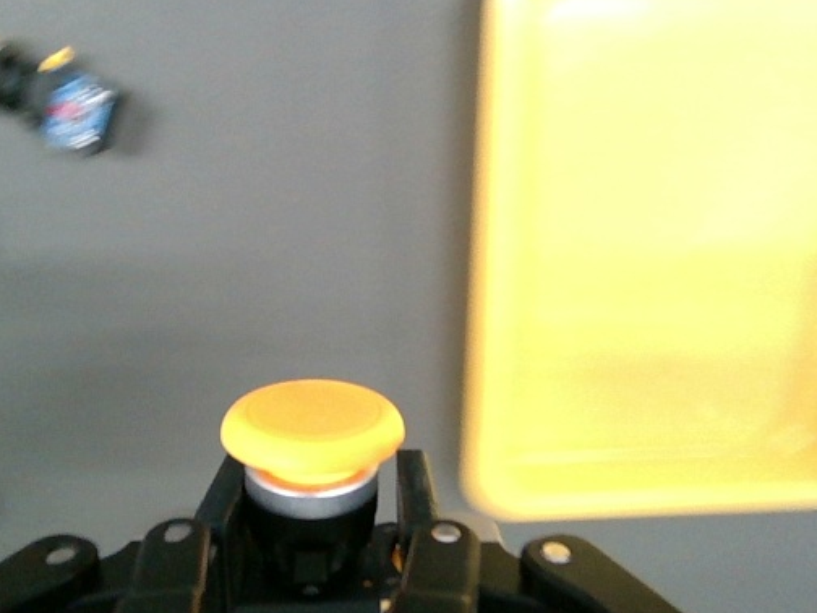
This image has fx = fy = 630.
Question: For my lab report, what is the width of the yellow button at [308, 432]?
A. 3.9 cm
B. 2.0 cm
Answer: A

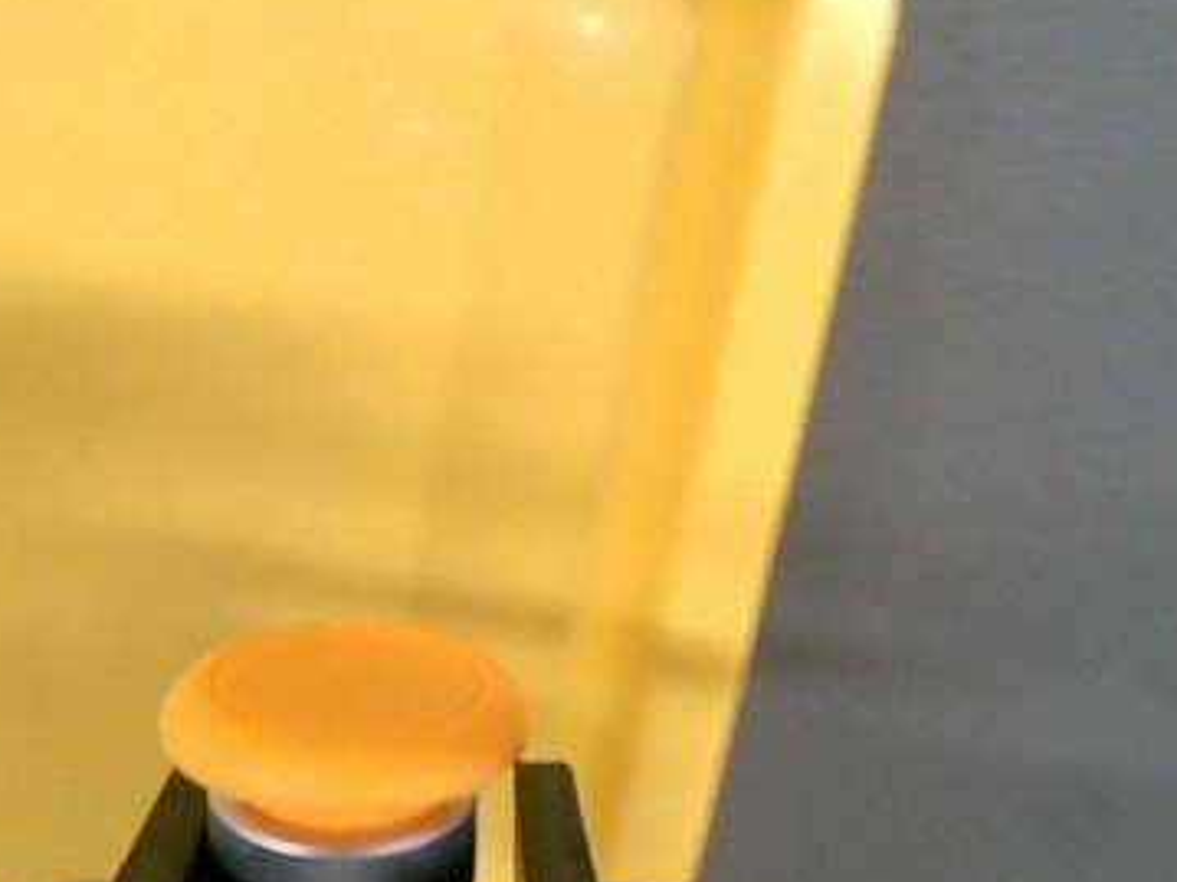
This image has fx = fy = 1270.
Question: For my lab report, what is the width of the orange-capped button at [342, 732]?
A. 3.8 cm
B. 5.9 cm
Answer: A

